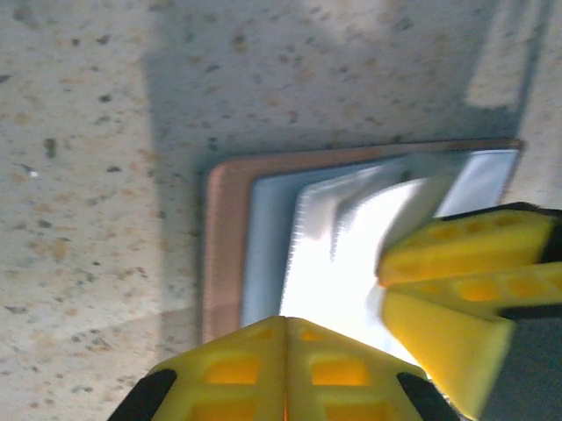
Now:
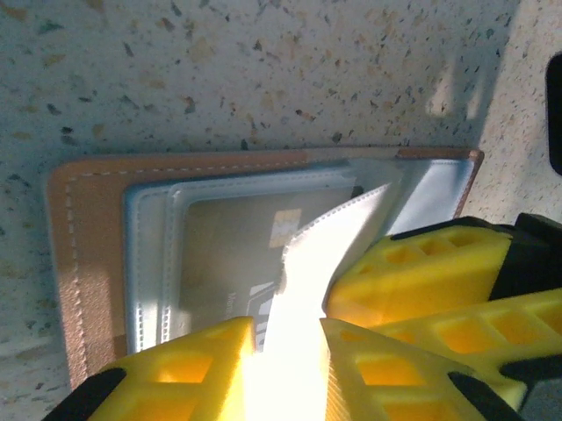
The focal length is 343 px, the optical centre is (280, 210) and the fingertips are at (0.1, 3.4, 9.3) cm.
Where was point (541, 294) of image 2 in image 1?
out of view
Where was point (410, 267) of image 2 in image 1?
[452, 241]
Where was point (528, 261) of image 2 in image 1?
out of view
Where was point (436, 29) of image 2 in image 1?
[481, 44]
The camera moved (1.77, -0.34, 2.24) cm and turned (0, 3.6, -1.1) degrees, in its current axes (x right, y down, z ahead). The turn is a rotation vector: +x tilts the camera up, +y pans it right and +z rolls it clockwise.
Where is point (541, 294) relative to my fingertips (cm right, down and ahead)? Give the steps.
In image 1: out of view, so can't triangulate
Depth by eye ≈ 8.7 cm
Right of the camera = (x - centre x) * depth / focal length = (541 - 280) * 8.7 / 343 = 6.6 cm
Down from the camera = (y - centre y) * depth / focal length = (294 - 210) * 8.7 / 343 = 2.1 cm
Offset = (right, down, depth) - fingertips = (6.6, 2.1, 8.7) - (0.1, 3.4, 9.3) = (6.5, -1.3, -0.6) cm
Would closing now pinch that exact spot? no
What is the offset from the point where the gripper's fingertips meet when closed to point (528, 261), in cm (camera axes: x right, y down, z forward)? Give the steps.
In image 1: out of view, so can't triangulate
Depth by eye ≈ 11.5 cm
Right of the camera = (x - centre x) * depth / focal length = (528 - 280) * 11.5 / 343 = 8.3 cm
Down from the camera = (y - centre y) * depth / focal length = (261 - 210) * 11.5 / 343 = 1.7 cm
Offset = (right, down, depth) - fingertips = (8.3, 1.7, 11.5) - (0.1, 3.4, 9.3) = (8.2, -1.7, 2.2) cm
Would closing now pinch that exact spot? no
